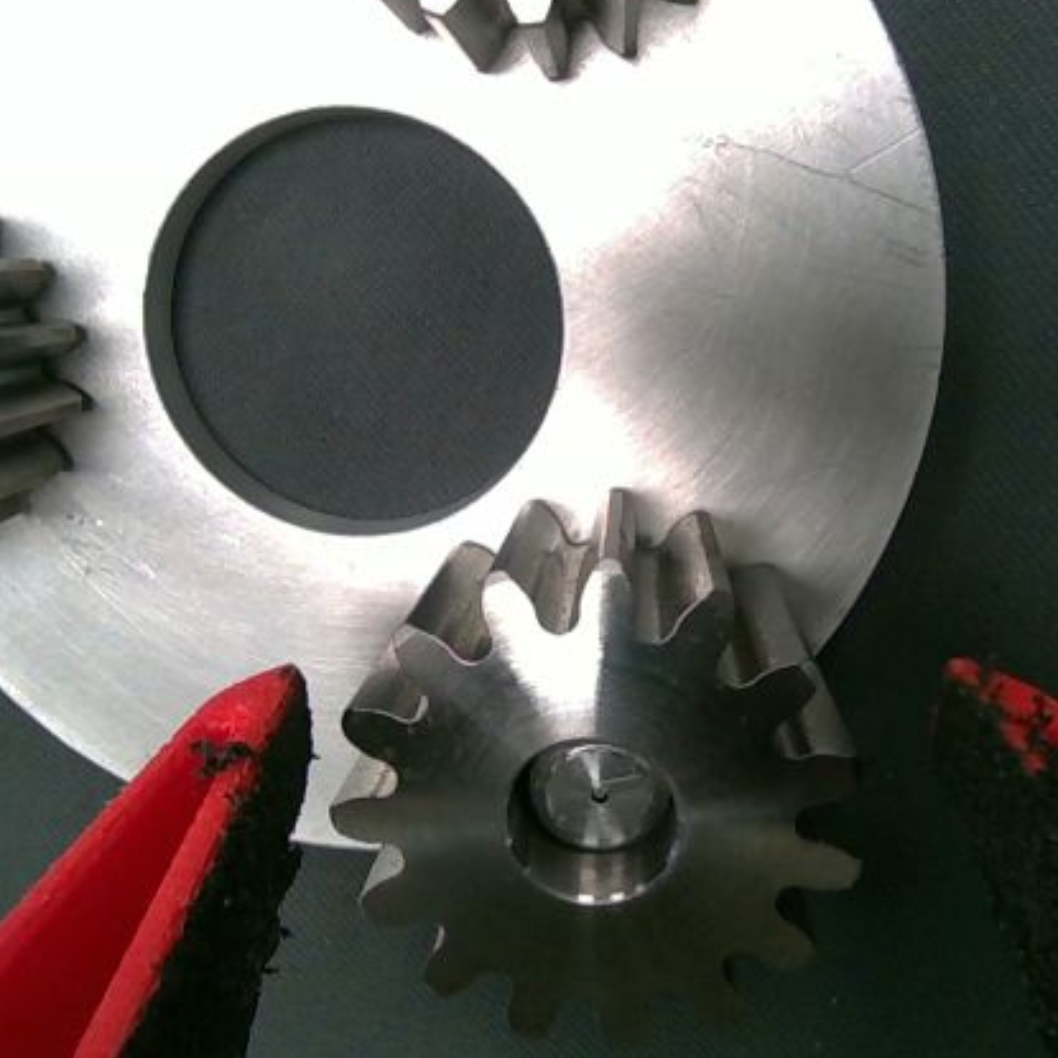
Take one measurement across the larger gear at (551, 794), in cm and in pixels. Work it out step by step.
Real span: about 4.9 cm
Edge pixels: (371, 875), (818, 676)
Span in pixels = sqrt((818 - 371)^2 + (875 - 676)^2) = 489 px
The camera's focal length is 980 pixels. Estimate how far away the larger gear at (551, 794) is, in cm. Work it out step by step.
Distance from the camera = focal length * real span / span in pixels = 980 * 4.9 / 489 = 9.8 cm
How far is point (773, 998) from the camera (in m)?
0.135
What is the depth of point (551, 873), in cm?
9.7
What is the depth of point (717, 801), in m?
0.093
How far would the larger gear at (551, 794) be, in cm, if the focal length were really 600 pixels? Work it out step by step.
Distance from the camera = focal length * real span / span in pixels = 600 * 4.9 / 489 = 6.0 cm
